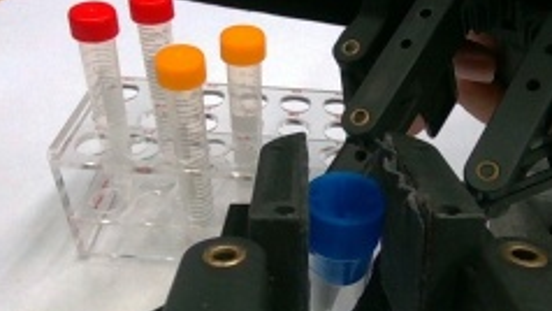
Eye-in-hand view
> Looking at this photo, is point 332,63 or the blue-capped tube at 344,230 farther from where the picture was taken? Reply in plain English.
Of point 332,63 and the blue-capped tube at 344,230, the more remote from the camera is point 332,63.
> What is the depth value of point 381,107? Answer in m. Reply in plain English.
From where the picture was taken, point 381,107 is about 0.130 m away.
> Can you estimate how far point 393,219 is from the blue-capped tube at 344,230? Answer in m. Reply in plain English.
A string stretched from the blue-capped tube at 344,230 to point 393,219 would measure 0.010 m.
